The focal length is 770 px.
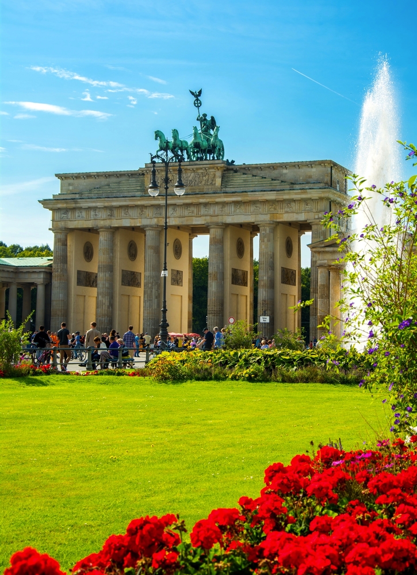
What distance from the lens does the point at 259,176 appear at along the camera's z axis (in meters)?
71.4

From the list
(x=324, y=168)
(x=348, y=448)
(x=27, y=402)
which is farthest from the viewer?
(x=324, y=168)

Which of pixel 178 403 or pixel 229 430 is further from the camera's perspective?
pixel 178 403

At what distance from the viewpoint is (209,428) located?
53.8ft

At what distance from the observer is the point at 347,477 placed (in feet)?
26.6

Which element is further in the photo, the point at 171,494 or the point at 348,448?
the point at 348,448

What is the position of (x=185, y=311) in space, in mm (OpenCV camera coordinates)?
(-2368, 2457, 79500)

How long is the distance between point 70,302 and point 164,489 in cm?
6795

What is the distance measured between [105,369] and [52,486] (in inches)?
899

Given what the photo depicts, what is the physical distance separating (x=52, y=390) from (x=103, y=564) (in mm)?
19530

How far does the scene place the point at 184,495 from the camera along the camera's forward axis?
34.1 feet

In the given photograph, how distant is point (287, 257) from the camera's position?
7388 centimetres

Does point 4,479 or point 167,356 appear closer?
point 4,479

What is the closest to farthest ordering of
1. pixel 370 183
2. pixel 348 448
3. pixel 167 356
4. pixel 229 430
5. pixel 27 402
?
pixel 348 448
pixel 229 430
pixel 27 402
pixel 167 356
pixel 370 183

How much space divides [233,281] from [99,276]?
13.4 metres

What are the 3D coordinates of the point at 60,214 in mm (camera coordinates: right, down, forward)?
(-15024, -7453, 78500)

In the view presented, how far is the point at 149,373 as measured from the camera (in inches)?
1190

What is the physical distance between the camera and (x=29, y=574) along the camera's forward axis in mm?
4773

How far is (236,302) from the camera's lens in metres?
74.8

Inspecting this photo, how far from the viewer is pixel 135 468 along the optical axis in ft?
40.2

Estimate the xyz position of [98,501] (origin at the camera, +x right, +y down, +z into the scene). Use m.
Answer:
(-1.45, 2.81, 10.16)

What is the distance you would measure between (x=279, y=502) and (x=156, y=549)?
152 cm

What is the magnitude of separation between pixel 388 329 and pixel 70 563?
4.77 meters
